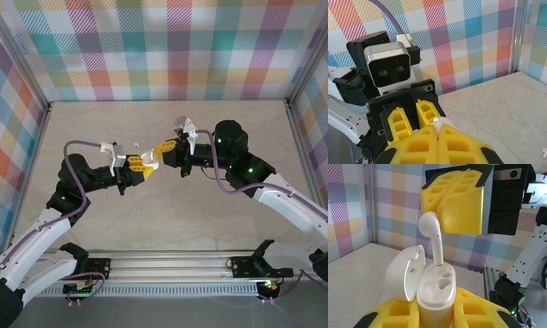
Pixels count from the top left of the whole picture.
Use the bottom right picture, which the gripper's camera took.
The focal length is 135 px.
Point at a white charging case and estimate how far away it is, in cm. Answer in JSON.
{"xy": [436, 290], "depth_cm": 7.3}
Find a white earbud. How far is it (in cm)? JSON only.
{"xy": [432, 232], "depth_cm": 7.5}
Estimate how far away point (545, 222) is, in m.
0.391
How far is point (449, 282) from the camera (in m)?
0.080
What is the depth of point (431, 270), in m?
0.087
